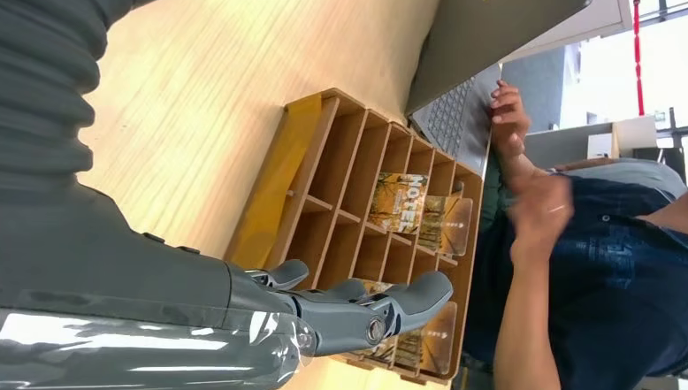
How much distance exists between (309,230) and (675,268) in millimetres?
557

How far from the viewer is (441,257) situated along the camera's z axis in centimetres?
32.8

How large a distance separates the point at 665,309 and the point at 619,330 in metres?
0.069

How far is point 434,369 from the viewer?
0.301 m

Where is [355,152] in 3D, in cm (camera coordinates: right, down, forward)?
(1.0, -3.4, 30.9)

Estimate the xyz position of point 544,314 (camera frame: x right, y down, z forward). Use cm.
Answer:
(28.7, 17.1, 53.7)

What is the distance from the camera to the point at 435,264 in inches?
12.71

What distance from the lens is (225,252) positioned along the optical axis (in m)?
0.309

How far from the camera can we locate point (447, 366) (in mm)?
305

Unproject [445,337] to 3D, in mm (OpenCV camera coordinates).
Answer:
(81, 114, 303)

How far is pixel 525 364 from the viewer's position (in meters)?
0.511

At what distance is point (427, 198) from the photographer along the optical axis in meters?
0.347

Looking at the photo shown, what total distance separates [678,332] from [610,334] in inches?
3.37

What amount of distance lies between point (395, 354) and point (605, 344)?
15.67 inches

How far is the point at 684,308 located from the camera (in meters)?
0.516

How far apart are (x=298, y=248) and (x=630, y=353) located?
50.5 cm

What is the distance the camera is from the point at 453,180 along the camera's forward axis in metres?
0.371
